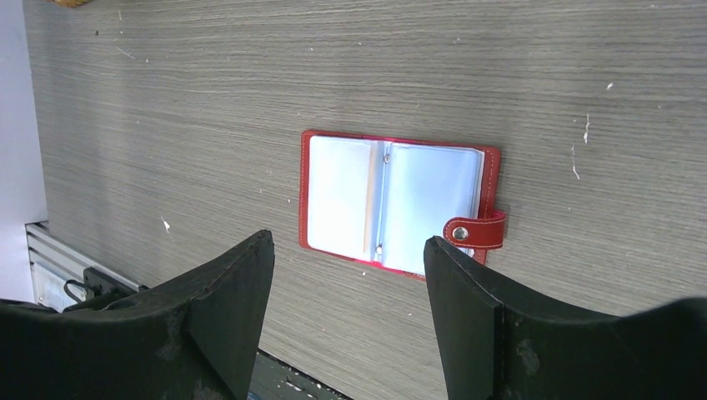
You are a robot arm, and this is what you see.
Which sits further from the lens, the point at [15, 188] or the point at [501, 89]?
I'd go with the point at [15, 188].
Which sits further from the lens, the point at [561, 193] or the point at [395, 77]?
I'd go with the point at [395, 77].
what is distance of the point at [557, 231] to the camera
Somewhere near 0.227 meters.
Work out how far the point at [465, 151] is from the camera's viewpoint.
Its depth is about 0.238 meters.
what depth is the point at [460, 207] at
About 0.245 meters.
